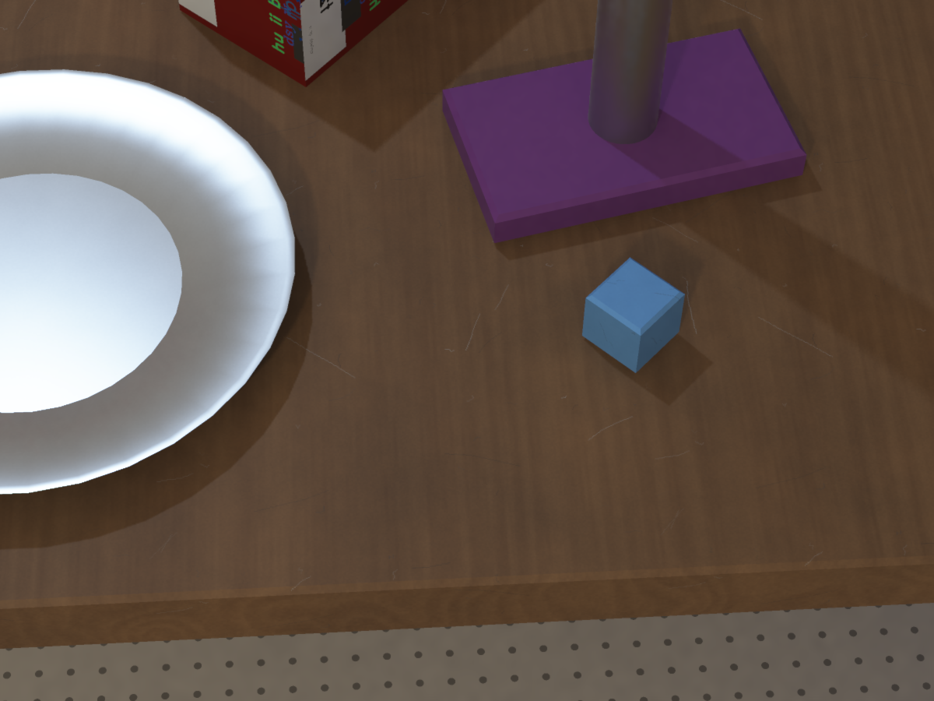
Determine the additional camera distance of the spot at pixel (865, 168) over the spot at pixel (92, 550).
around 10.1 centimeters

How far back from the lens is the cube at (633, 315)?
around 68.7 centimeters

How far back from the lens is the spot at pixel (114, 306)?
around 71.2 centimeters

